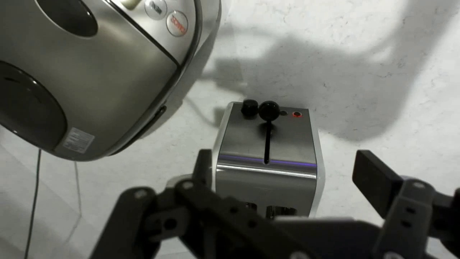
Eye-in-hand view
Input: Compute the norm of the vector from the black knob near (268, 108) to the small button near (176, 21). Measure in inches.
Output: 8
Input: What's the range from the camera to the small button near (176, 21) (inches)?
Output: 10
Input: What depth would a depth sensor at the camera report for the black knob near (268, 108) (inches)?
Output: 15
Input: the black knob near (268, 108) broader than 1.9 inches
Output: No
